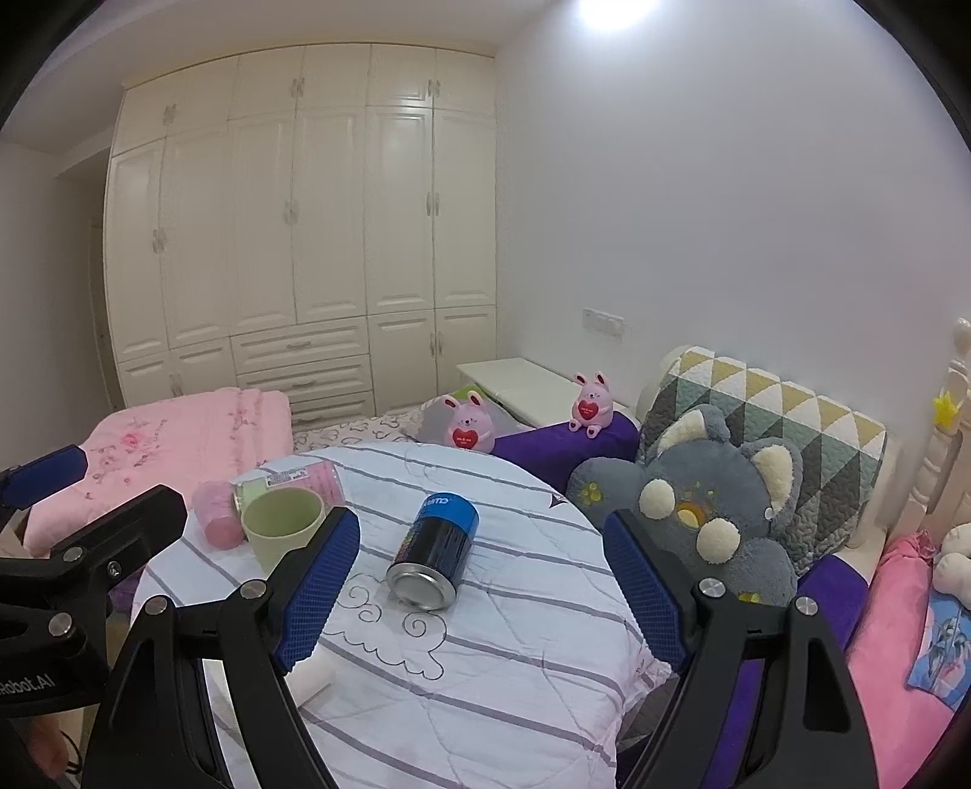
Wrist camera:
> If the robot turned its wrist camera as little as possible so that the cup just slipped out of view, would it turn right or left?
right
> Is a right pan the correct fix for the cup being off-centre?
no
